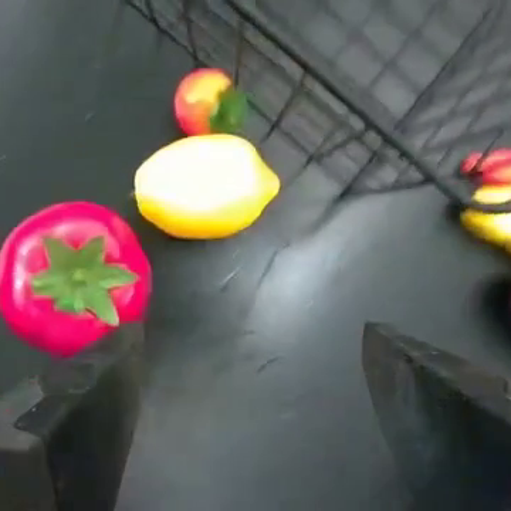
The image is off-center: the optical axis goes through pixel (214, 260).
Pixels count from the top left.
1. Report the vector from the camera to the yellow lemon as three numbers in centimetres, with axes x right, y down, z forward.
(-0.4, -3.4, 21.3)
